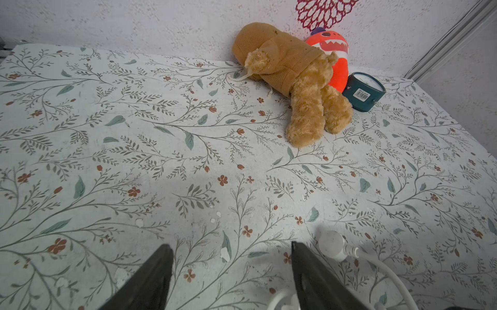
> Lining up with the brown teddy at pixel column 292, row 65 — what's the left/right and up/down move for the gripper?
a: left: 0.101 m; up: 0.079 m
b: right: 0.101 m; down: 0.079 m
c: right: 0.101 m; up: 0.079 m
d: left: 0.101 m; down: 0.079 m
c
> how much further forward from the gripper tips to the brown teddy
a: 0.142 m
b: 0.071 m
c: 0.035 m
d: 0.285 m
d
